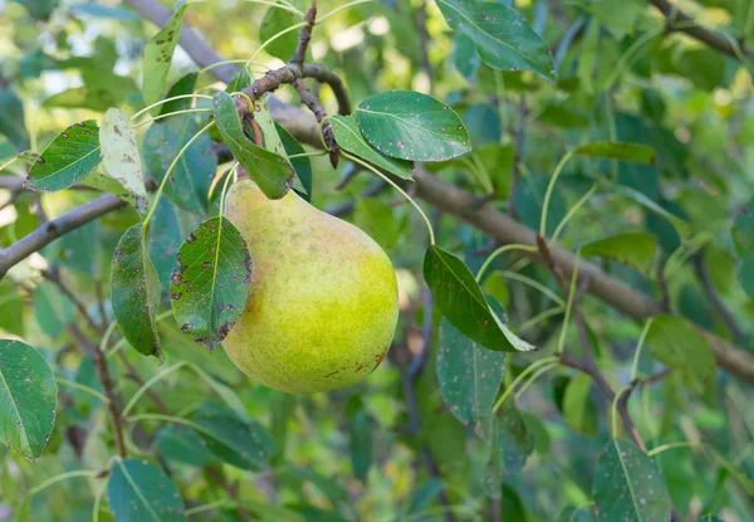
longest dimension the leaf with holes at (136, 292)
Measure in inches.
Around 2.2in, longest side.

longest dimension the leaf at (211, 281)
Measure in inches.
Around 2.1in, longest side.

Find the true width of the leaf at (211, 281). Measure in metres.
My estimate is 0.033m.

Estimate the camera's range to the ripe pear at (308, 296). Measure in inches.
Close to 19.9in.

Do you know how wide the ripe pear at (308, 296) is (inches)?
It's about 3.1in across.

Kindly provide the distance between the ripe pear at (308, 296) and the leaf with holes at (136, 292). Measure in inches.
About 3.1in apart.

